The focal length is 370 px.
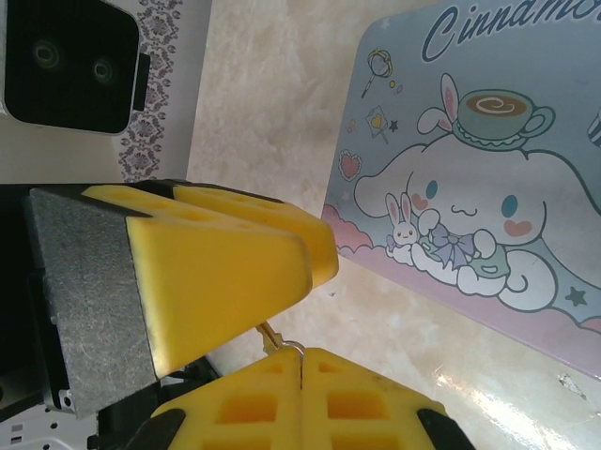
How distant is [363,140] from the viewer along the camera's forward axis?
198 millimetres

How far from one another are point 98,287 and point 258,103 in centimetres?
41.3

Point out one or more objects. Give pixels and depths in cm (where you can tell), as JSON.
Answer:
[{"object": "small metal key", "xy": [280, 342]}, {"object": "pale blue tin", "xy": [470, 187], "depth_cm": 14.7}, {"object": "beige worktop", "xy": [263, 84], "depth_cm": 45.3}]

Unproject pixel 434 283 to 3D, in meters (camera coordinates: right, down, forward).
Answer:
(0.057, 0.023, 0.157)

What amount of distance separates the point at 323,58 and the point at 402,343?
0.27 m

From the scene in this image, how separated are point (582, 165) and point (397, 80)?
0.09 m

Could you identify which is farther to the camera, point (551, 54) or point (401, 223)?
point (401, 223)

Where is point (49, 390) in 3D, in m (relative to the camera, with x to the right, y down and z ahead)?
(-0.072, 0.047, 0.105)

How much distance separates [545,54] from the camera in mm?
127

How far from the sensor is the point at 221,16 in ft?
1.92

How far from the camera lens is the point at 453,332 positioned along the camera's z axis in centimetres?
22.8

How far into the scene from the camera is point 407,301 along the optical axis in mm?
257

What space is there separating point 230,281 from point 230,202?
4.3 cm

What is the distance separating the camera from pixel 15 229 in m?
0.10

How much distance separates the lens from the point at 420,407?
0.06m

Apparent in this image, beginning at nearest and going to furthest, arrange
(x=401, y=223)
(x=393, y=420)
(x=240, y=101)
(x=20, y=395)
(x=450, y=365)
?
(x=393, y=420) → (x=20, y=395) → (x=401, y=223) → (x=450, y=365) → (x=240, y=101)

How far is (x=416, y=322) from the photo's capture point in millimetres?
250

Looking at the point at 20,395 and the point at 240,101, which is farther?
the point at 240,101
